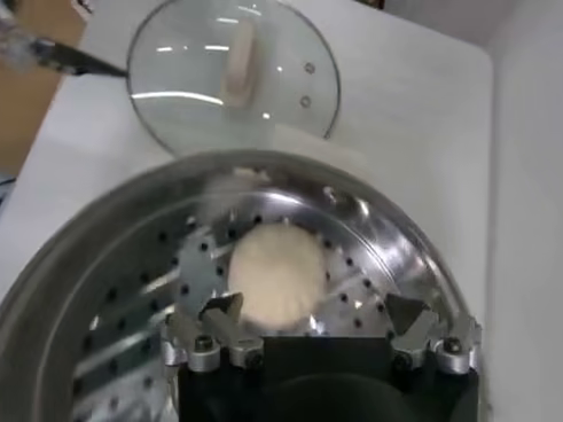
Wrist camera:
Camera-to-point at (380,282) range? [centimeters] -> roughly 30.0 cm
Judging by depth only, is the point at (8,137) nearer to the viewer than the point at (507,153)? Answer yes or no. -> no
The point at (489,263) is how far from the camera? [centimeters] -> roughly 50.3 cm
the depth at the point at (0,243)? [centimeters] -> roughly 41.4 cm
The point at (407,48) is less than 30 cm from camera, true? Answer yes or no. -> no
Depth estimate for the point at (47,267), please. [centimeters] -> roughly 21.8 cm
